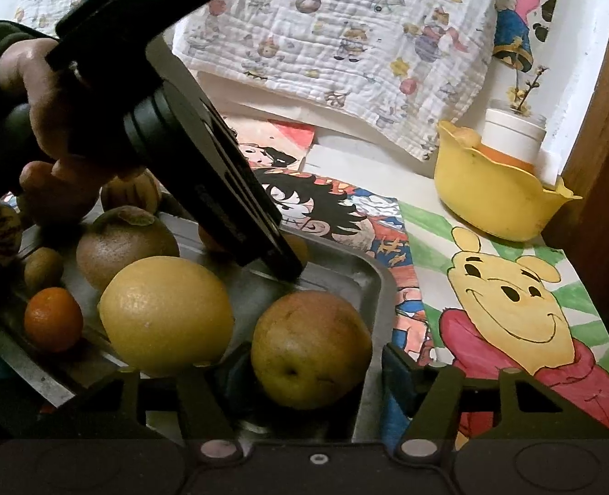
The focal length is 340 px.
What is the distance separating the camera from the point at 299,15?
415 mm

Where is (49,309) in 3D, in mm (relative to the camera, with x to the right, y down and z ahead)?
(-123, 28, 129)

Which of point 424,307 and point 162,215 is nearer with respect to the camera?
point 424,307

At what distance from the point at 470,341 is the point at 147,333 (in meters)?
0.20

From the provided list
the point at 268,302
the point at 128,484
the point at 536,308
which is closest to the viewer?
the point at 128,484

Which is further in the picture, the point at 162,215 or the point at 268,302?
the point at 162,215

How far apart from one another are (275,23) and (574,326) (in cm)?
54.2

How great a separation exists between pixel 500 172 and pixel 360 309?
23.5cm

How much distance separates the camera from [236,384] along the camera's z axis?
4.42 inches

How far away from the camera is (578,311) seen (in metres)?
0.28

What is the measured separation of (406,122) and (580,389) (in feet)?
1.35

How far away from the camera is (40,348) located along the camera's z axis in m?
0.13

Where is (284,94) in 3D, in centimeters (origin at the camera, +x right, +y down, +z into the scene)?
(-3.1, -23.1, 48.0)

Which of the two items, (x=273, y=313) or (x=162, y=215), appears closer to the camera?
(x=273, y=313)

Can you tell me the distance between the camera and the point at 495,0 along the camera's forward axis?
332mm

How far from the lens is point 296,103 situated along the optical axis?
0.49 metres

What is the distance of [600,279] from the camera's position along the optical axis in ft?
1.31

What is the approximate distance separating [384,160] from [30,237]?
48.8 centimetres

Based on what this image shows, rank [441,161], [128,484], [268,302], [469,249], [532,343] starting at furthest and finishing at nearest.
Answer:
[441,161], [469,249], [532,343], [268,302], [128,484]

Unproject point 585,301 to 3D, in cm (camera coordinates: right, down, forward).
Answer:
(32.6, 5.8, 29.4)

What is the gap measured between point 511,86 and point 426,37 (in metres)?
0.16

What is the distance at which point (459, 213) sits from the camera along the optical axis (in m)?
0.40

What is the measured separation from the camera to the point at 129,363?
129 mm
